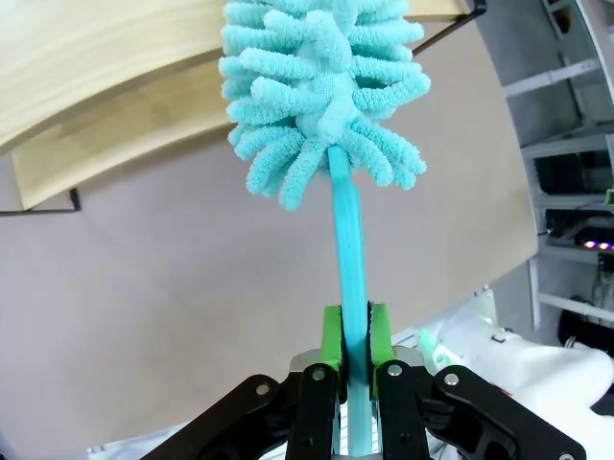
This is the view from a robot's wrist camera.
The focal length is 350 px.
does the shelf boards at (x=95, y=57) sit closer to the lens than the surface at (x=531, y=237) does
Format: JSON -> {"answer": true}
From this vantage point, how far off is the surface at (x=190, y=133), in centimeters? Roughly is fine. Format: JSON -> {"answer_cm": 32}
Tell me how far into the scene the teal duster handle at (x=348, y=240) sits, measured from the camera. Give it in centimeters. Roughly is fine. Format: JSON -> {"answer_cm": 13}
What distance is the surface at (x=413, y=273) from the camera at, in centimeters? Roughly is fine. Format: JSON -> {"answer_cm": 58}
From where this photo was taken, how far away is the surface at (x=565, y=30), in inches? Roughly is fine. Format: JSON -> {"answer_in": 74}
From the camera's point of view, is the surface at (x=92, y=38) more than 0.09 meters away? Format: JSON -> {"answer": true}
